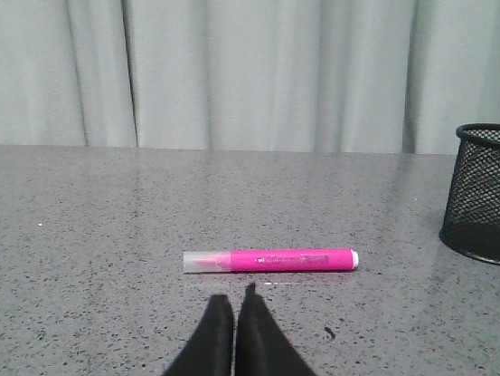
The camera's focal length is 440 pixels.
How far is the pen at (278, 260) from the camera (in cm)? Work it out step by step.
Actual span ≈ 13.0 cm
Endpoints: (183, 262), (358, 259)
Span in the image = √((358 - 183)² + (262 - 259)²) = 175 px
Distance from the camera = focal length × actual span / span in the image = 440 × 13.0 / 175 = 32.7 cm
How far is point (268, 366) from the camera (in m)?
0.079
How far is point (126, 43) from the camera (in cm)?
60.6
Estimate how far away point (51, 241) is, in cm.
36.7
